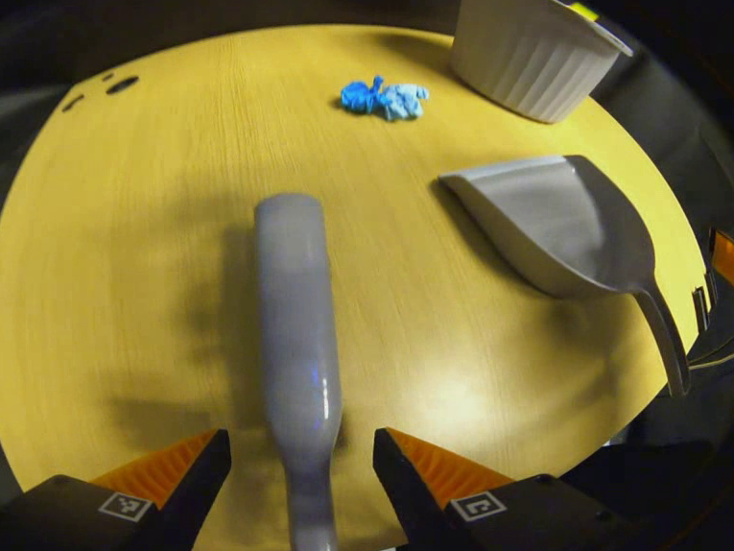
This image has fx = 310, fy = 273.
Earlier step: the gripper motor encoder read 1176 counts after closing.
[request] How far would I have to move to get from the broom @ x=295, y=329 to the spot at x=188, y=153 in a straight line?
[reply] about 20.3 cm
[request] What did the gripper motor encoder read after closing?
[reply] The gripper motor encoder read 1176 counts.
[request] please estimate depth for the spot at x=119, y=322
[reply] about 15.0 cm
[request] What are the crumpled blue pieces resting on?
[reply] The crumpled blue pieces are resting on the table.
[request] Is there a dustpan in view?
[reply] Yes, there is a dustpan in view.
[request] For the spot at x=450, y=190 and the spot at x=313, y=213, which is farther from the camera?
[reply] the spot at x=450, y=190
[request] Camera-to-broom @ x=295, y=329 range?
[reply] about 12.5 cm
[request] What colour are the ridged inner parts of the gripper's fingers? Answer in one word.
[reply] Orange
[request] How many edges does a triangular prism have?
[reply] A triangular prism has nine edges.
